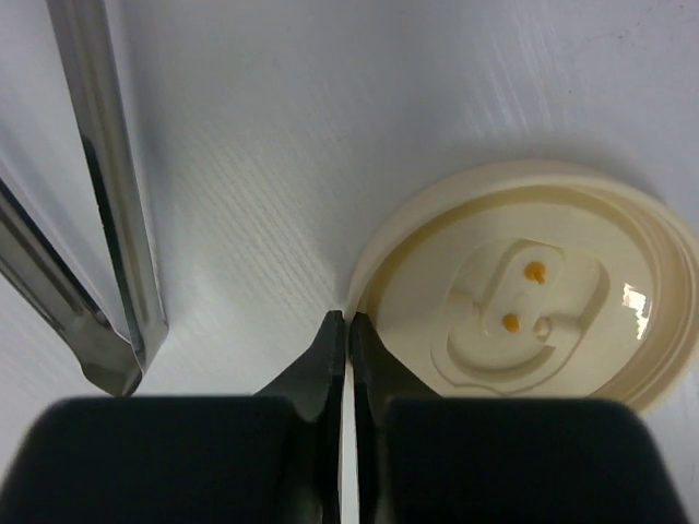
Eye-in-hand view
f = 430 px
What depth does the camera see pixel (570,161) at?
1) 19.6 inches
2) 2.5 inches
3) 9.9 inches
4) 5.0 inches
4
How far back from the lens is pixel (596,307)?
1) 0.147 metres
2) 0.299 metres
1
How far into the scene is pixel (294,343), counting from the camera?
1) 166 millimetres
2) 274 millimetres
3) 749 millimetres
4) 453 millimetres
1
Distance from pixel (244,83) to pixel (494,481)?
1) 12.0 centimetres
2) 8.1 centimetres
1
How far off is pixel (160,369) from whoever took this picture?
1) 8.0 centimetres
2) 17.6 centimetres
2
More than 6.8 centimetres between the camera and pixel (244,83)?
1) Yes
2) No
1
